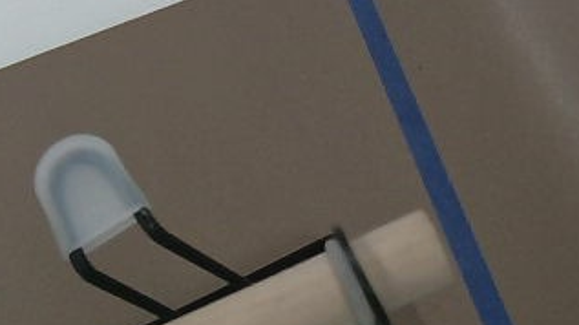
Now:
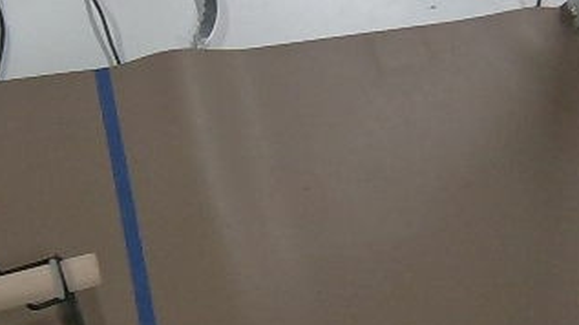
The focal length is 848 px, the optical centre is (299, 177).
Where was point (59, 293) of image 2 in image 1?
[365, 317]
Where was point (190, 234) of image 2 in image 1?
[532, 164]
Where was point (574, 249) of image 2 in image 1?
out of view
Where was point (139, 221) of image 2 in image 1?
[445, 158]
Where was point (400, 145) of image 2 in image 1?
out of view
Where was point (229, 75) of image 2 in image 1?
out of view
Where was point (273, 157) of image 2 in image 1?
out of view
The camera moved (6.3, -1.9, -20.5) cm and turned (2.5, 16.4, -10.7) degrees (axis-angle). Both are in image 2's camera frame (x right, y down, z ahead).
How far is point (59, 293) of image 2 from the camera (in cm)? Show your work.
Same point in image 1: (365, 317)
Lens distortion: small
Corrected for the turn = (365, 317) rotated by (-2.5, -16.4, 10.7) degrees = (88, 346)
Shift in y = 346 - 293 = 53 px
Pixels from centre = 346 - 177 = 169 px
Depth = (focal length × move down - pixels from centre × move ahead) / shift = (848 × (-1.9) - 169 × (-20.5)) / 53 = (-1611.2 - (-3464.5)) / 53 = 1853.3 / 53 = 35.0 cm
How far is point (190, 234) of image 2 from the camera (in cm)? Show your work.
Same point in image 1: (532, 164)
Lens distortion: small
Corrected for the turn = (532, 164) rotated by (-2.5, -16.4, 10.7) degrees = (280, 221)
Shift in x = 280 - 190 = 90 px
Pixels from centre = 280 - 299 = -19 px
Depth = (focal length × move right - pixels from centre × move ahead) / shift = (848 × 6.3 - (-19) × (-20.5)) / 90 = (5342.4 - 389.5) / 90 = 4952.9 / 90 = 55.0 cm
